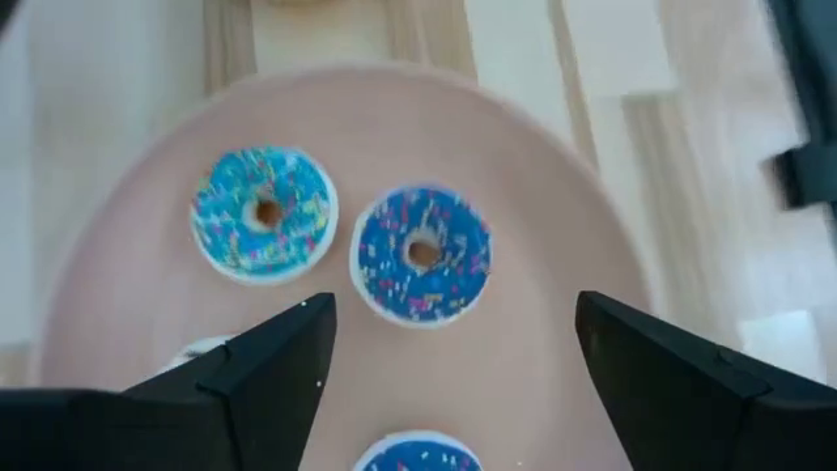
[request] Gripper yanks the blue sprinkled donut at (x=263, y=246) sideways, camera view: which way does it go, right or left?
[reply] Right.
[request] After giving the photo a quarter turn to the right, is the gripper below or above the blue sprinkled donut?
[reply] Below.
